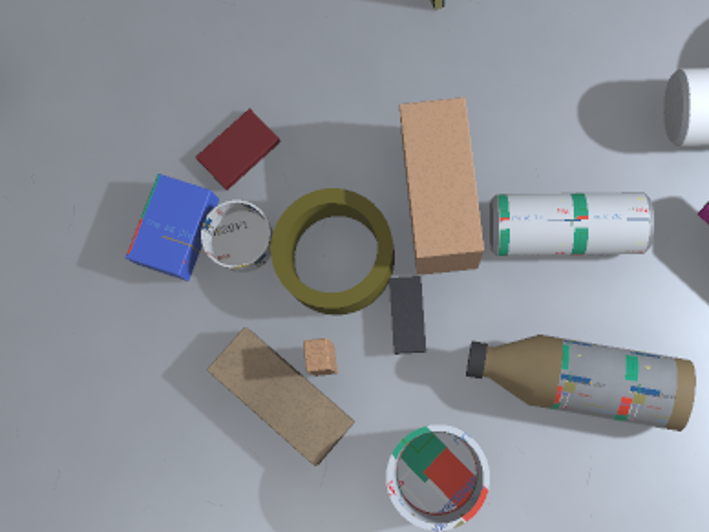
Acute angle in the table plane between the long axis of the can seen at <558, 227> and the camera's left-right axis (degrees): 0
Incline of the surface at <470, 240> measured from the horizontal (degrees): 1
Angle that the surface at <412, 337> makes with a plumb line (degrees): 90
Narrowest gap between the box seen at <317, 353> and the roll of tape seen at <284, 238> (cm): 2.6
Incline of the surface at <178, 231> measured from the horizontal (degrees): 0
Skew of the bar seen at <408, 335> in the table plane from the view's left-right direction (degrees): 87
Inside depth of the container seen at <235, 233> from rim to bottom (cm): 2.6
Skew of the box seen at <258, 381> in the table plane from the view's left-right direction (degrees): 41
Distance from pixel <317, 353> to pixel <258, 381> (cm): 6.7
